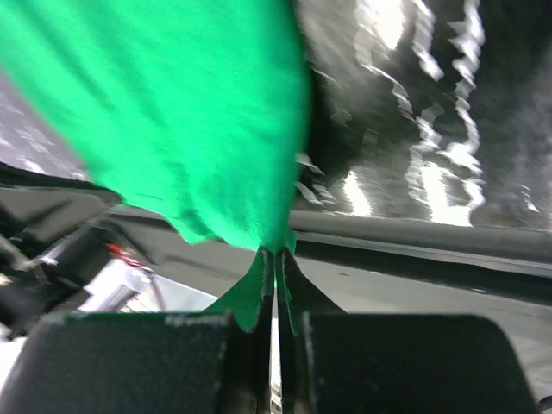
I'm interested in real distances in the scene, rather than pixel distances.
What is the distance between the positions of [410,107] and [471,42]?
24 mm

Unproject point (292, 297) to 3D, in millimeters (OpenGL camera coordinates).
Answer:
(4, -23, -89)

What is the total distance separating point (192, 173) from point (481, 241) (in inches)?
5.96

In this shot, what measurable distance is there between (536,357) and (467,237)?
8.0 centimetres

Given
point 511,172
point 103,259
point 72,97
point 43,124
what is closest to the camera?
point 511,172

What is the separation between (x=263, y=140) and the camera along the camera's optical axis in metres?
0.143

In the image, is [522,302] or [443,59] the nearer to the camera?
[443,59]

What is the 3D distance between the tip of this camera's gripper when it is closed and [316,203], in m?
0.036

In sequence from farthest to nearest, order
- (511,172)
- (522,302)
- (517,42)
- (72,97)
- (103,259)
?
(103,259), (72,97), (522,302), (511,172), (517,42)

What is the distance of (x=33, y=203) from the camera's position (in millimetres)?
246

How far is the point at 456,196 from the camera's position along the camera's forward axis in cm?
12.1

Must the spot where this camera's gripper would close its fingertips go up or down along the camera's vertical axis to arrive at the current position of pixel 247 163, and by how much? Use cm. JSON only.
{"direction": "up", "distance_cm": 4.1}

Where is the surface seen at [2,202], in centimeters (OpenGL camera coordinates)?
(-19.7, 0.6, -23.7)

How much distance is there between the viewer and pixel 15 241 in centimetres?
24.5

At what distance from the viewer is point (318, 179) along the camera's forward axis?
0.504 ft

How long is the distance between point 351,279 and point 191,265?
209mm

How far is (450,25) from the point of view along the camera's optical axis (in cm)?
8.3

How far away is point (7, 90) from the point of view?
0.270 m

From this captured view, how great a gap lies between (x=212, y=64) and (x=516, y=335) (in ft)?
0.601

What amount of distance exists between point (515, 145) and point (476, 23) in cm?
3.7

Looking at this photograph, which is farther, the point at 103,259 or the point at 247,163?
the point at 103,259

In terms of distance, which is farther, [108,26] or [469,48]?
[108,26]

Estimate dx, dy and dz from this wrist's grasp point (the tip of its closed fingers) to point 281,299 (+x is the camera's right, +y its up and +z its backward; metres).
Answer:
(0.002, -0.004, 0.061)

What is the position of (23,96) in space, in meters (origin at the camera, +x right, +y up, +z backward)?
(-0.201, 0.090, -0.262)

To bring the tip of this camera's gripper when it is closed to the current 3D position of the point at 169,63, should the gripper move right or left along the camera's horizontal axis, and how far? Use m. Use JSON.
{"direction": "left", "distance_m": 0.045}

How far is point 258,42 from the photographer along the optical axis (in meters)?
0.112

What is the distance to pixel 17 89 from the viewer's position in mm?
258
